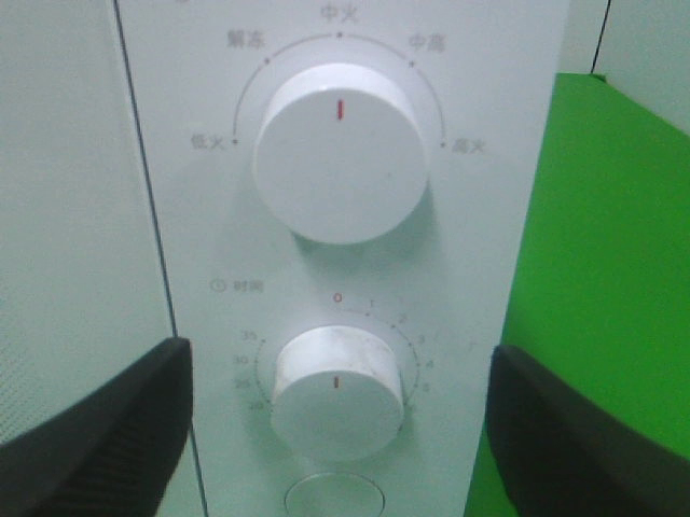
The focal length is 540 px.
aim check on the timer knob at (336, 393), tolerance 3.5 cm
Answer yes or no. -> yes
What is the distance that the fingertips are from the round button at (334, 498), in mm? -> 92 mm
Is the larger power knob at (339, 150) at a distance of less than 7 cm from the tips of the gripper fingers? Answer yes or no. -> yes
